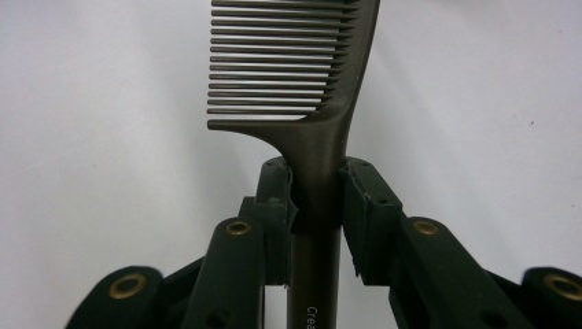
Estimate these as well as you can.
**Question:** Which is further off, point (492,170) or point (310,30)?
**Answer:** It's point (492,170).

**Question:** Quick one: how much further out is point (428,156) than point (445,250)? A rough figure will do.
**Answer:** Roughly 124 millimetres.

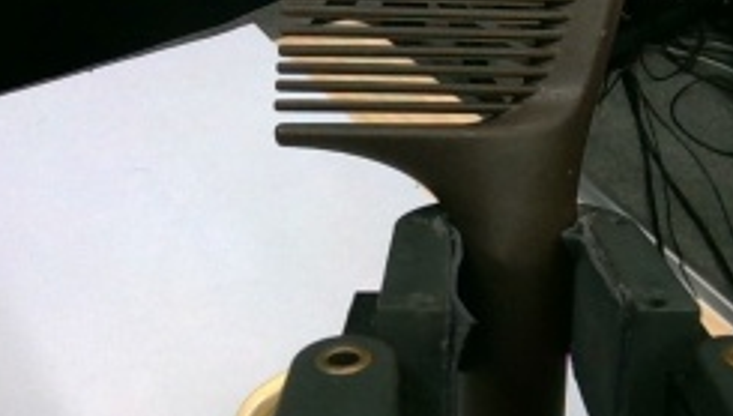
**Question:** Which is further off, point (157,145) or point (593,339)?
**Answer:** It's point (157,145).

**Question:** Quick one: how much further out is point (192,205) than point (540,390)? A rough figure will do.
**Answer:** Roughly 291 millimetres.

